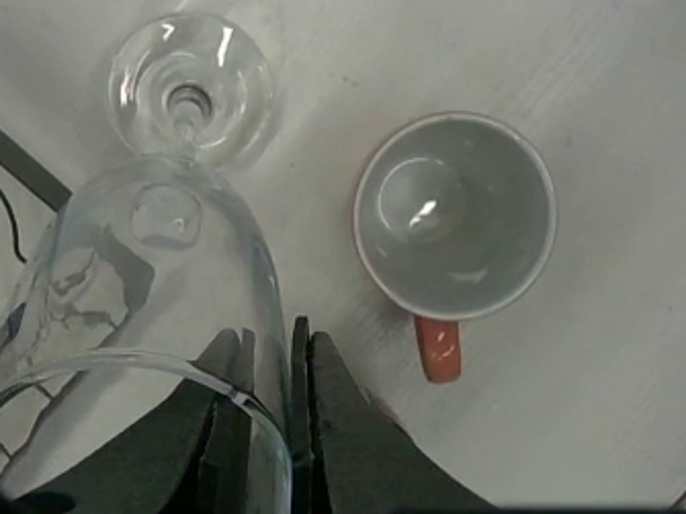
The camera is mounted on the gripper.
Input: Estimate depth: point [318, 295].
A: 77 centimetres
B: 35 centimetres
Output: B
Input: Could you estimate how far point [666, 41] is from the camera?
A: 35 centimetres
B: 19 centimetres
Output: A
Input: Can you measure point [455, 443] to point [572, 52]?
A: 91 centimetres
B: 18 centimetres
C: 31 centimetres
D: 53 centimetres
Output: B
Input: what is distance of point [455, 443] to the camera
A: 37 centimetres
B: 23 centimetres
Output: A
